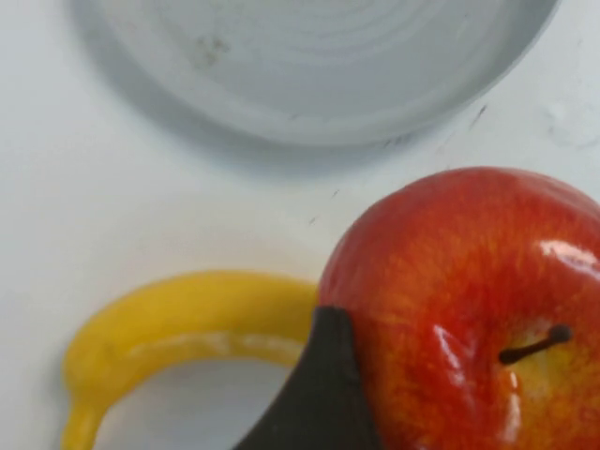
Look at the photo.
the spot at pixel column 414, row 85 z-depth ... 22 cm
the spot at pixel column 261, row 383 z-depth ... 24 cm
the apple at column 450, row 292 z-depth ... 10 cm
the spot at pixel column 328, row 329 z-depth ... 10 cm
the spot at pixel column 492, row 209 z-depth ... 10 cm
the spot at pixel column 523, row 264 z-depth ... 10 cm
